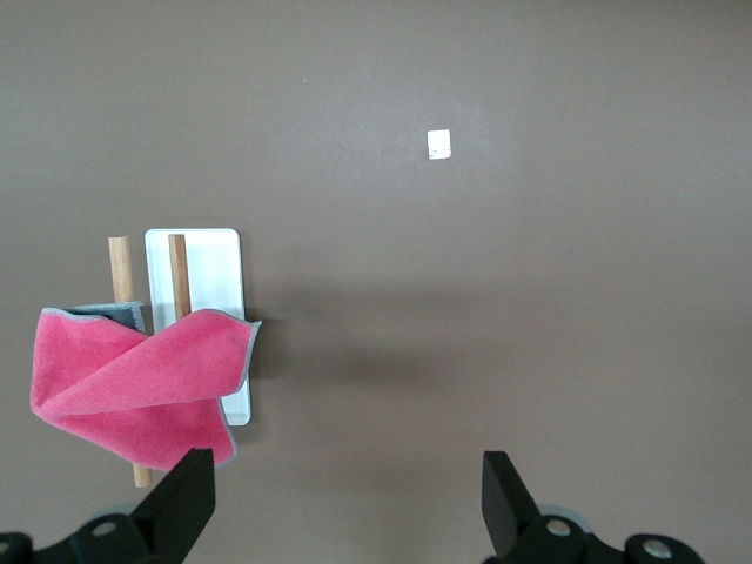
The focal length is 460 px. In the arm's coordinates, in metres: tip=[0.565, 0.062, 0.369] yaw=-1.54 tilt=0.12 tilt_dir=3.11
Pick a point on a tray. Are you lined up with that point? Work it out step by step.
Tray: at (210, 264)
Spot straight below the gripper: (372, 272)
Offset right in the picture ~ -0.187 m
Offset up in the picture ~ 0.015 m
Picture right, in the arm's axes = (cos(yaw), sin(yaw)) = (cos(-1.54), sin(-1.54)) = (0.031, -1.000)
Picture up, in the arm's axes = (-sin(yaw), cos(yaw)) = (1.000, 0.031)
Move = offset right * picture right + offset up * picture up = -0.187 * (0.031, -1.000) + 0.015 * (1.000, 0.031) = (0.009, 0.187) m
Goal = tip + move = (0.565, 0.062) + (0.009, 0.187) = (0.574, 0.249) m
Length of the move = sqrt(0.009**2 + 0.187**2) = 0.187 m
Lined up (within 0.02 m)? 0.187 >= 0.02, so no
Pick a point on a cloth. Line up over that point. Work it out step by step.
Cloth: at (131, 388)
Spot straight below the gripper: (372, 272)
Offset right in the picture ~ -0.205 m
Offset up in the picture ~ -0.066 m
Picture right, in the arm's axes = (cos(yaw), sin(yaw)) = (cos(-1.54), sin(-1.54)) = (0.031, -1.000)
Picture up, in the arm's axes = (-sin(yaw), cos(yaw)) = (1.000, 0.031)
Move = offset right * picture right + offset up * picture up = -0.205 * (0.031, -1.000) + (-0.066) * (1.000, 0.031) = (-0.072, 0.203) m
Goal = tip + move = (0.565, 0.062) + (-0.072, 0.203) = (0.493, 0.265) m
Length of the move = sqrt((-0.072)**2 + 0.203**2) = 0.215 m
Lined up already (within 0.02 m)? 0.215 >= 0.02, so no
